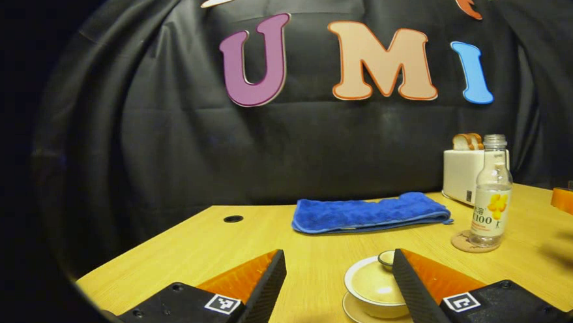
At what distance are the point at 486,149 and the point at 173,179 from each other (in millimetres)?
828

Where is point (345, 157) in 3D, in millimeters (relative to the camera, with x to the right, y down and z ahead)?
(172, -13, 595)

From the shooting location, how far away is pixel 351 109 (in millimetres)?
565

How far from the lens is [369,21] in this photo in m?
0.512

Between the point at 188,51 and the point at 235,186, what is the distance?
1.937 feet

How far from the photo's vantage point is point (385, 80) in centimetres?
52.4

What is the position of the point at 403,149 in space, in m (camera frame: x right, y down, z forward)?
(0.348, -0.042, 0.556)

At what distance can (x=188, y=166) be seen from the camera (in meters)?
0.656

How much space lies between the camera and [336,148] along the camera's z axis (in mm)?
596

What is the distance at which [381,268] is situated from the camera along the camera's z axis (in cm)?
14.5

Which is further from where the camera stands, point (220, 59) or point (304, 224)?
point (220, 59)

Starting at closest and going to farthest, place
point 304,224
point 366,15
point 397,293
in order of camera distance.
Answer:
point 397,293
point 304,224
point 366,15

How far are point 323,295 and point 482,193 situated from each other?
0.279m

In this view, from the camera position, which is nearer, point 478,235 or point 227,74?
point 478,235

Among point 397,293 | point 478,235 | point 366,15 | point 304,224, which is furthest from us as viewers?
point 366,15

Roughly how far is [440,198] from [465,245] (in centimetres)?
35.2

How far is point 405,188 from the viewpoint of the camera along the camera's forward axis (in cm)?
58.0

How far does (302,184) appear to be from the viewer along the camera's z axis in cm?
63.6

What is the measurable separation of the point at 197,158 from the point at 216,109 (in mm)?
190

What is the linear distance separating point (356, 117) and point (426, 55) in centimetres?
35.7

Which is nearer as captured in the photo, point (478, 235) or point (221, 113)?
point (478, 235)

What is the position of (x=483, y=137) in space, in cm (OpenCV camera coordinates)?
(64.1, -10.0, 45.9)

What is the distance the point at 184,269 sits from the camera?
0.265 m
